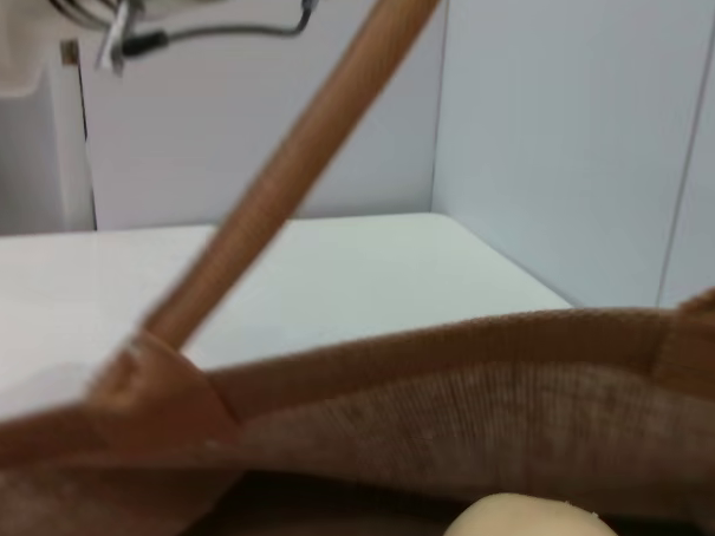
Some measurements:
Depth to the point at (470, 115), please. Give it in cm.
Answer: ~76.4 centimeters
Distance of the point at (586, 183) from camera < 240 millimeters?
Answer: No
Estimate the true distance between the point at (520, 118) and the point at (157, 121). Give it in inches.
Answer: ~14.4 inches
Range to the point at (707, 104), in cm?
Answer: ~47.2 centimeters
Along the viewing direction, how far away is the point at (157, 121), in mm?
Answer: ~744 millimeters
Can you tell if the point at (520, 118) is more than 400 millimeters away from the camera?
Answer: Yes
